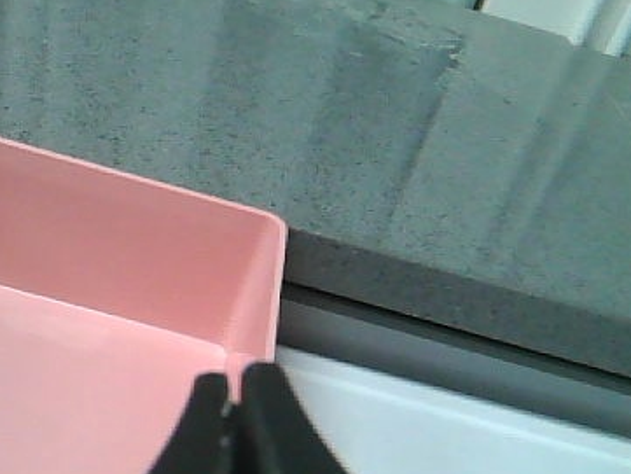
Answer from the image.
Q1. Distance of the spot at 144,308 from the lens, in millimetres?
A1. about 539 millimeters

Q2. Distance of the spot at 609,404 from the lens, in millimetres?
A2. about 604 millimeters

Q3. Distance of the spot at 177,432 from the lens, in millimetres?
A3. about 94 millimeters

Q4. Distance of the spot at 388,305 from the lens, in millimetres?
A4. about 551 millimeters

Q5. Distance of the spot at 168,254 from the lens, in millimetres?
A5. about 517 millimeters

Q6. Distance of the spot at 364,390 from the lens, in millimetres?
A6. about 569 millimeters

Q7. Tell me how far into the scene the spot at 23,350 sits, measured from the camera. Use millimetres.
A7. about 489 millimeters

